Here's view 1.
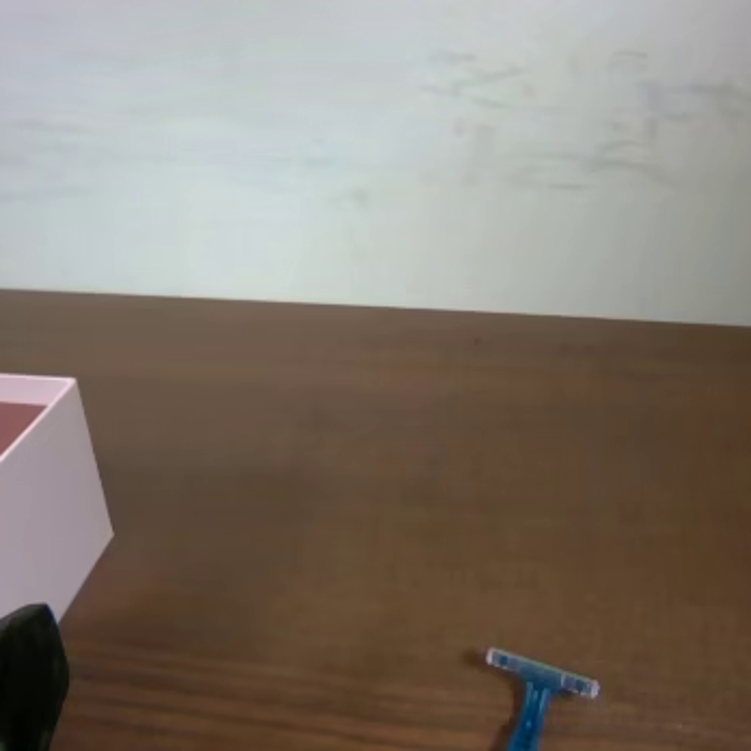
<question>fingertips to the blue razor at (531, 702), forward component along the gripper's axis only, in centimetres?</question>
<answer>13.0</answer>
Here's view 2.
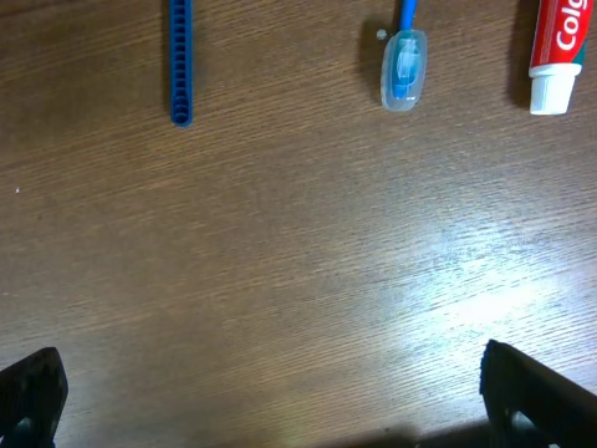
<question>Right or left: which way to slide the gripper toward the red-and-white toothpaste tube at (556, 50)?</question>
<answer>right</answer>
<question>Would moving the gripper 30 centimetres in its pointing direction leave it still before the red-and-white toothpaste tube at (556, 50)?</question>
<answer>No.</answer>
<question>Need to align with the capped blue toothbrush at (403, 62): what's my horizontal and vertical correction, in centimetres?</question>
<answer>7.1 right, 6.1 up</answer>
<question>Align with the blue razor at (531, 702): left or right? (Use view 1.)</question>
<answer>right</answer>
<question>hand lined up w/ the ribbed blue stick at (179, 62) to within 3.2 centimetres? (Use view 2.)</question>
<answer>No.</answer>
